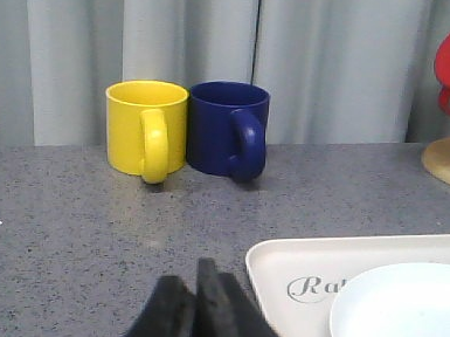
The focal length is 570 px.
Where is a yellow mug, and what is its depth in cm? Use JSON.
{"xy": [147, 109], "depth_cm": 57.5}
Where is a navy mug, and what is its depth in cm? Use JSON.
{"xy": [228, 111], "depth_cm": 58.0}
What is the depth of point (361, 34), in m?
0.662
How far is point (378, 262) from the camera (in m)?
0.477
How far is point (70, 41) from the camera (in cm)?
63.5
